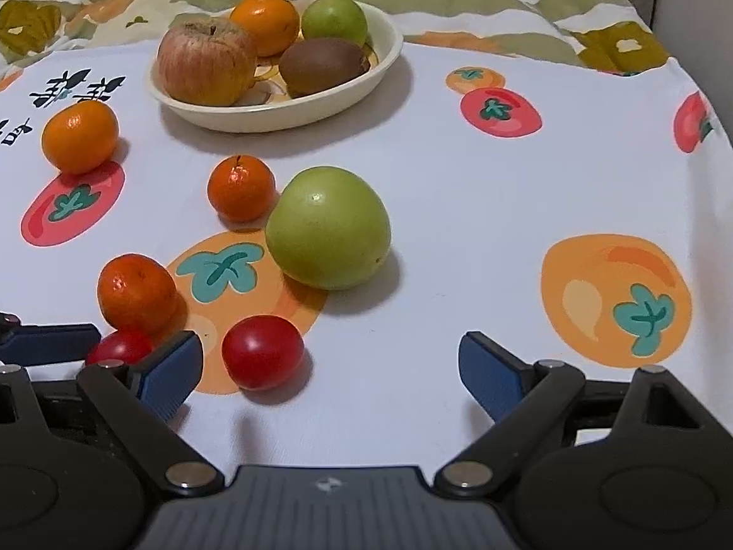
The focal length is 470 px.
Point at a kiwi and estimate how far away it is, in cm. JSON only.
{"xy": [314, 64], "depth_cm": 30.6}
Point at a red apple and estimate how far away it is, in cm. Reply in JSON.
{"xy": [205, 58], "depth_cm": 28.3}
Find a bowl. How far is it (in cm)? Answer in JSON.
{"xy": [293, 113], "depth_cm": 28.2}
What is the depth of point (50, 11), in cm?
105.3
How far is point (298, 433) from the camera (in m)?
0.178
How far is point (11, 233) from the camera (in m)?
0.276
